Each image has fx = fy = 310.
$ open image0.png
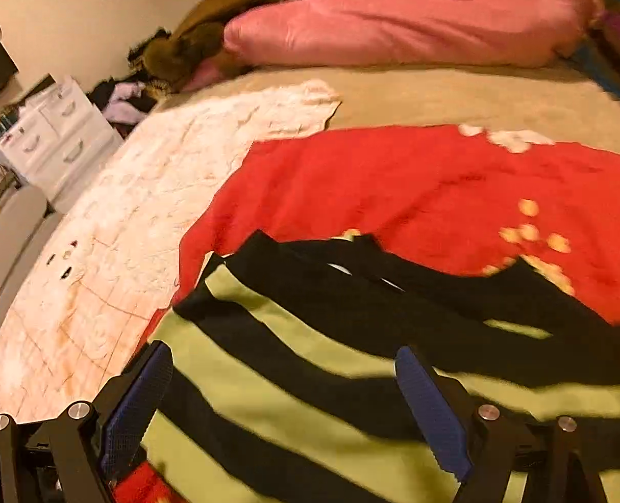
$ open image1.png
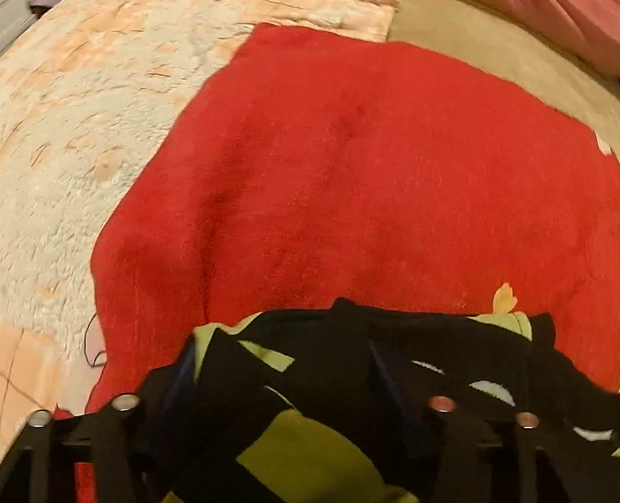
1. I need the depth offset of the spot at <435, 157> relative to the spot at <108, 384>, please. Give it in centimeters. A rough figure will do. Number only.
5
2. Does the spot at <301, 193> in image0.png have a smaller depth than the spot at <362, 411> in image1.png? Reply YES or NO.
NO
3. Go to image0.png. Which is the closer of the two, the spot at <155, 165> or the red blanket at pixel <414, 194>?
red blanket at pixel <414, 194>
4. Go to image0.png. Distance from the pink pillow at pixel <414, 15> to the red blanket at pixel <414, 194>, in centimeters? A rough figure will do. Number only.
44
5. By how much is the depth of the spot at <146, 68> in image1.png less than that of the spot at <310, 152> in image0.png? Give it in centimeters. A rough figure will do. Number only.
18
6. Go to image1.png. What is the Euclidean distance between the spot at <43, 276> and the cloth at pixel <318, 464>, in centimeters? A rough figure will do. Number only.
17
